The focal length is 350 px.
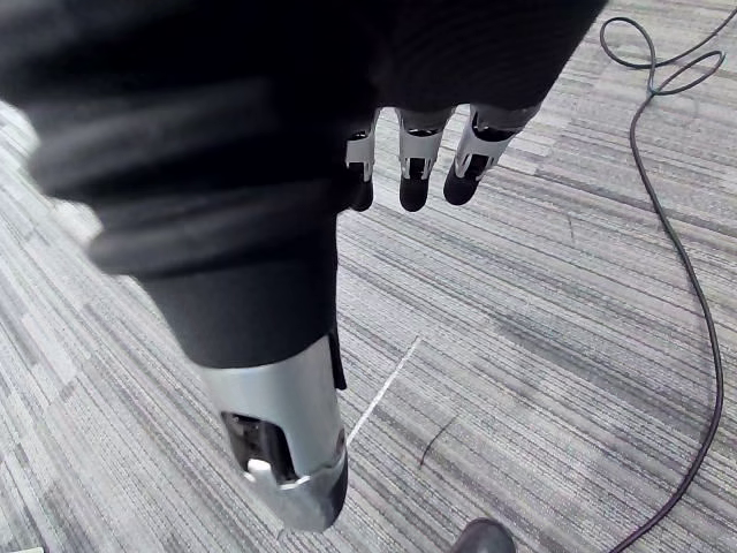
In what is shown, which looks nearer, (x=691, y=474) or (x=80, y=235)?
(x=691, y=474)

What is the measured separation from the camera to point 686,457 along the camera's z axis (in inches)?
14.29

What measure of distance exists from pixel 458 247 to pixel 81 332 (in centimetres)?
74.7

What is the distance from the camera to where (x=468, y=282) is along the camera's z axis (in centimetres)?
53.2

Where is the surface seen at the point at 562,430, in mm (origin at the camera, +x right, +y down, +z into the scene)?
(239, 168, 407)

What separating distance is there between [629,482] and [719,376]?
158 mm

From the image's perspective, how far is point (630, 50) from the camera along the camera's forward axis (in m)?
0.623

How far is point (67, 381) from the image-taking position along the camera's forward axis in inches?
25.56

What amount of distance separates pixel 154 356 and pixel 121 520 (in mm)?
246

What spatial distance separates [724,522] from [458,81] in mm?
510

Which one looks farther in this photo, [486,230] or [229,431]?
[486,230]

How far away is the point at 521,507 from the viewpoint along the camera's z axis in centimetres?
38.4

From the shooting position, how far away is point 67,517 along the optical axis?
524mm

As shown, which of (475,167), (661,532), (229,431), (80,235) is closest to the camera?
(229,431)

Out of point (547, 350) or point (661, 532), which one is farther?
point (547, 350)

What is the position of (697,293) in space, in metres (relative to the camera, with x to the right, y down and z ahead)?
(0.416, 0.008, 0.423)

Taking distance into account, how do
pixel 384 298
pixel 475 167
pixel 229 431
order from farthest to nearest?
1. pixel 384 298
2. pixel 475 167
3. pixel 229 431

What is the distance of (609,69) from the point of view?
61.9 cm

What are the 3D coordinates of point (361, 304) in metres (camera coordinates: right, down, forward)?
(0.004, 0.029, 0.566)

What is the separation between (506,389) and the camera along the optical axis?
17.73 inches

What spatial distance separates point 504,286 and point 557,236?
110 mm

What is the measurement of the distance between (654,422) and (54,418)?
2.986ft

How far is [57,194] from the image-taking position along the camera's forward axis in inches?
1.97
